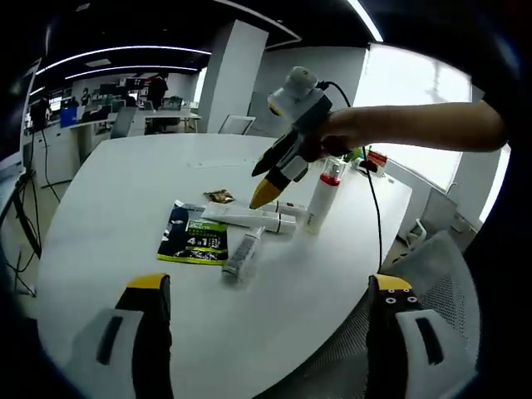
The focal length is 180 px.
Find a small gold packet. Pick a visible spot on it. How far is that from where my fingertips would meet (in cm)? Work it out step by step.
Where the fingertips would meet: pixel (266, 266), depth ~ 12.4 cm
Small gold packet: pixel (221, 196), depth ~ 42.8 cm
Ahead = object depth - fingertip depth = 42.8 - 12.4 = 30.4 cm
Right of the fingertips ~ -11.9 cm
Down from the fingertips ~ -5.6 cm
Distance = sqrt(ahead**2 + right**2 + down**2) = sqrt(30.4**2 + (-11.9)**2 + (-5.6)**2) = 33.1 cm
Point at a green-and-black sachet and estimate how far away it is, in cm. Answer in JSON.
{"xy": [194, 237], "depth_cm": 28.4}
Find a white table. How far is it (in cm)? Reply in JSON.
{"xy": [125, 191], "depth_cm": 33.4}
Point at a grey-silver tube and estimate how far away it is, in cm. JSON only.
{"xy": [243, 253], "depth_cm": 25.1}
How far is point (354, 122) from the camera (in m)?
0.197
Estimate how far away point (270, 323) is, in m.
0.186
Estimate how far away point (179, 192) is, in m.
0.399
